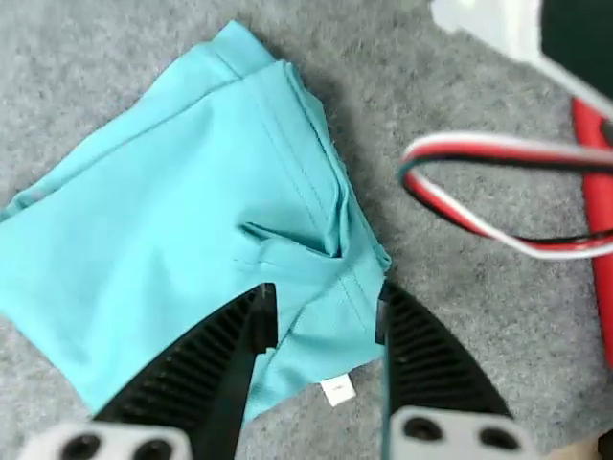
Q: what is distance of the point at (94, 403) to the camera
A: About 8.9 in.
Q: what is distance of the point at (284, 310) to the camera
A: About 8.4 in.
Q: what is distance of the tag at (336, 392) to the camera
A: About 8.7 in.
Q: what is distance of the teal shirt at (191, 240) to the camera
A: About 8.3 in.
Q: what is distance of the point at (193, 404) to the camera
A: About 3.3 in.
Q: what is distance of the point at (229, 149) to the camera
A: About 8.0 in.
